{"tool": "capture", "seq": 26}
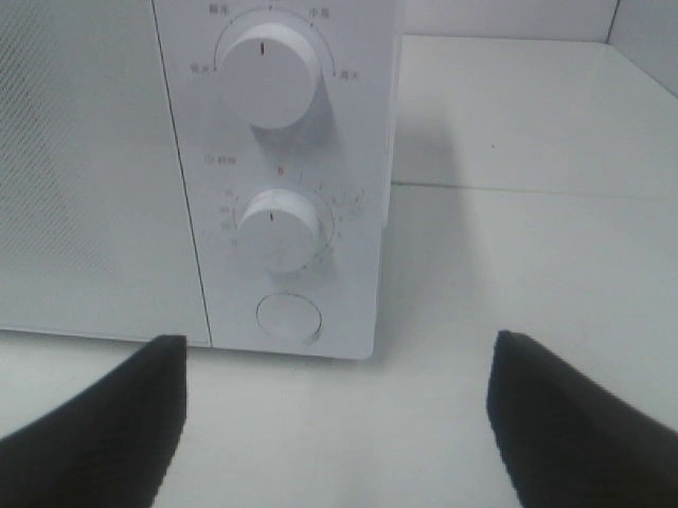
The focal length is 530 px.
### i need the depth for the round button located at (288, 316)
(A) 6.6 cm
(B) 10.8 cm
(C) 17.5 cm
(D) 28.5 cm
(D)

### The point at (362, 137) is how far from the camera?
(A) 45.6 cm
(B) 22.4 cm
(B)

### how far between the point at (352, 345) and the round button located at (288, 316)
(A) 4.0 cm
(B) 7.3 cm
(A)

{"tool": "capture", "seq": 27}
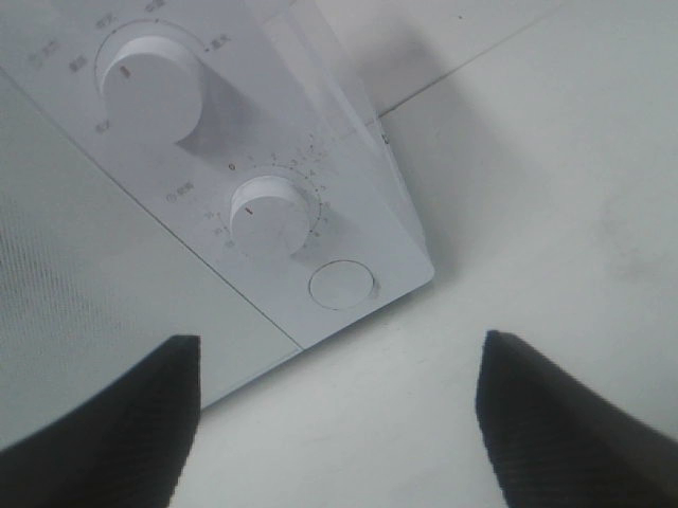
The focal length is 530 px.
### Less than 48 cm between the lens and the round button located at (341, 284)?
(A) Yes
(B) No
(A)

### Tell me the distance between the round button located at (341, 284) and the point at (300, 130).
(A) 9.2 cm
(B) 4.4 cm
(A)

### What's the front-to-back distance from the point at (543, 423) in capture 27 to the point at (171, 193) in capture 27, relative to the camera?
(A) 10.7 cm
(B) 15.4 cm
(B)

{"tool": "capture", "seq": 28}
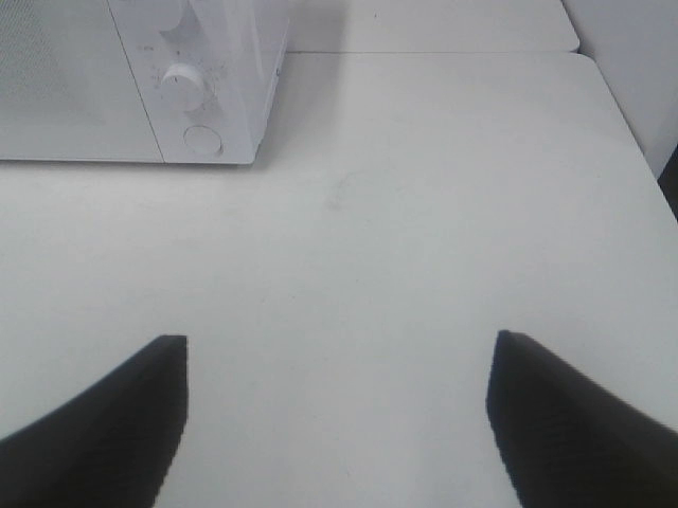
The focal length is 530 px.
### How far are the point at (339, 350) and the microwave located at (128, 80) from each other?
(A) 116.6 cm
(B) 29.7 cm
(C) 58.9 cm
(B)

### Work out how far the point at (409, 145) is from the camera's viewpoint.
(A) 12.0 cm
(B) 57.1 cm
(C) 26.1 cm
(B)

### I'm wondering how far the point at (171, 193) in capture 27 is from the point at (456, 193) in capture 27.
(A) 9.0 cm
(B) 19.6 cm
(B)

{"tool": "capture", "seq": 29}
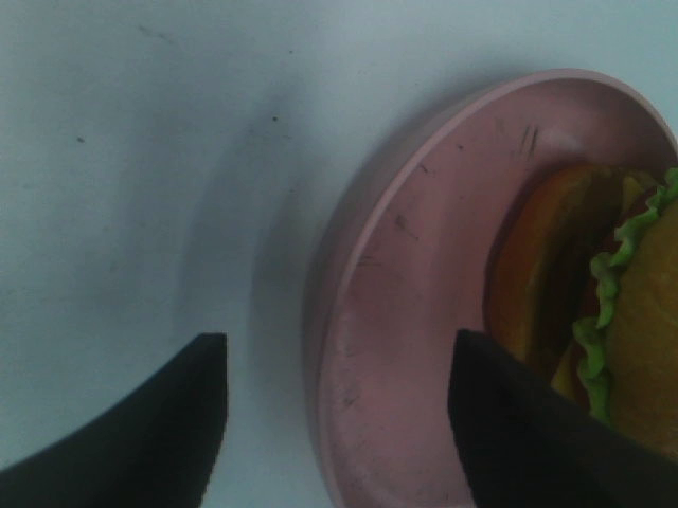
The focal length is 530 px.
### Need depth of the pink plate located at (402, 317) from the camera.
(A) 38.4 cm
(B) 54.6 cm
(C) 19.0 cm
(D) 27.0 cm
(C)

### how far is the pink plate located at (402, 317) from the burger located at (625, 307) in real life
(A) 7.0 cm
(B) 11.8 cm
(A)

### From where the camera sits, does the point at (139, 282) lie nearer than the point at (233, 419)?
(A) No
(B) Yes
(B)

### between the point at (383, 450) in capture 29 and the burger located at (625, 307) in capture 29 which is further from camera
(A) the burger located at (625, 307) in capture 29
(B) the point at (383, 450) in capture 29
(B)

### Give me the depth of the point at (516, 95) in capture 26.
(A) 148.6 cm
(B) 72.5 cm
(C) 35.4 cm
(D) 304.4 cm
(B)

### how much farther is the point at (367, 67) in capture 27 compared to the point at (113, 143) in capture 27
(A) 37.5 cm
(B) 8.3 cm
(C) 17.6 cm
(A)

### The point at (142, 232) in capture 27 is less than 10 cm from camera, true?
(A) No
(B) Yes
(A)

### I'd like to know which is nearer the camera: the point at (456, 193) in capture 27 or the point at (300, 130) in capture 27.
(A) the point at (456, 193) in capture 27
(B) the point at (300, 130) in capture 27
(B)

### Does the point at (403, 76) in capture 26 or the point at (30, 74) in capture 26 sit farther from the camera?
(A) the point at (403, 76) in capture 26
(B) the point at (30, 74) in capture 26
(A)

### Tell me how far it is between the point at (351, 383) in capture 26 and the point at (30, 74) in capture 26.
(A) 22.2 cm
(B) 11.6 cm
(A)

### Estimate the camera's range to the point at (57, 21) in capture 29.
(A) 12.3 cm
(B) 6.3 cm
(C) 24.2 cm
(A)

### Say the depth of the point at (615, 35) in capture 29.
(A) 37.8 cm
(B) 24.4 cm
(B)

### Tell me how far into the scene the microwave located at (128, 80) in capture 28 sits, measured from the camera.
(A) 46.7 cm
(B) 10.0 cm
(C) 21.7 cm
(A)

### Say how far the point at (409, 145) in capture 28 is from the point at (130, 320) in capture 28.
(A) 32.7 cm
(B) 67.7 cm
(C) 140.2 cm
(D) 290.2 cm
(A)

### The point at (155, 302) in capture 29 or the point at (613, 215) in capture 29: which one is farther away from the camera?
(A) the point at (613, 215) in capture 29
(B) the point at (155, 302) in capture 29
(A)

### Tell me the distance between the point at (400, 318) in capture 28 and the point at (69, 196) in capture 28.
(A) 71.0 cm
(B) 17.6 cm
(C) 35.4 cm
(C)

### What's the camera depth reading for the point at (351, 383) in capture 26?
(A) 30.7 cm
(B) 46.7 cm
(A)

